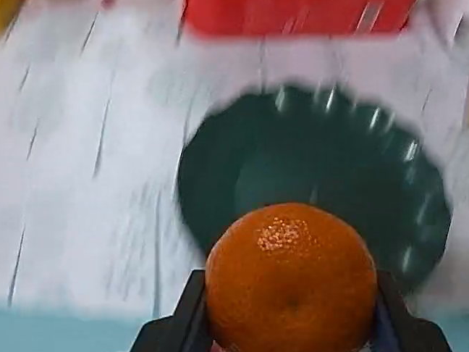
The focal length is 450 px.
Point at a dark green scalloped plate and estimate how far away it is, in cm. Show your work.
Location: (324, 149)
Endpoints: (182, 154), (448, 204)
Size in the image = sqrt((448 - 182)**2 + (204 - 154)**2) = 271 px
Actual size ~ 24.3 cm
Depth = focal length * actual size / size in the image = 450 * 24.3 / 271 = 40.4 cm
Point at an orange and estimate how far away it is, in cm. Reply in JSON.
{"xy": [288, 274], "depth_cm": 9.8}
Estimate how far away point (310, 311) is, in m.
0.10
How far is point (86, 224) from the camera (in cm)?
35.3
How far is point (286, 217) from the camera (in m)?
0.10
